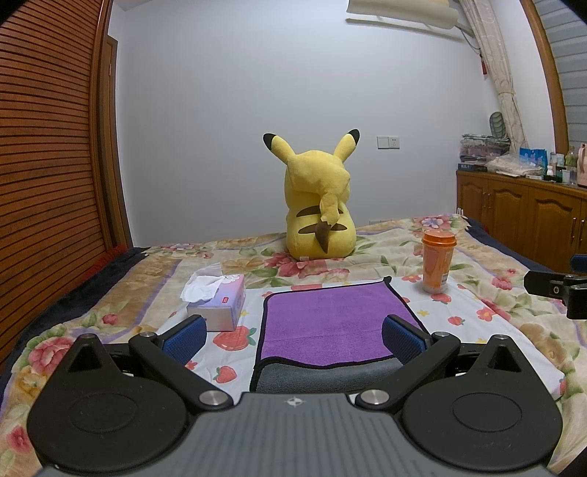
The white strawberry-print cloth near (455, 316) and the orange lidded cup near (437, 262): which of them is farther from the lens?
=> The orange lidded cup is farther.
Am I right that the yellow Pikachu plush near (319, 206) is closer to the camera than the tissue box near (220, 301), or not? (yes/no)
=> no
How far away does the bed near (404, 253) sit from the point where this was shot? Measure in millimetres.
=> Around 866 mm.
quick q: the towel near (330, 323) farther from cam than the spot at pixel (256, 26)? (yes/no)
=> no
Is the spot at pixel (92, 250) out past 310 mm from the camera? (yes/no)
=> yes
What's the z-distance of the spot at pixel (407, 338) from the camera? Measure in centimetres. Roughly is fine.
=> Approximately 11 cm.
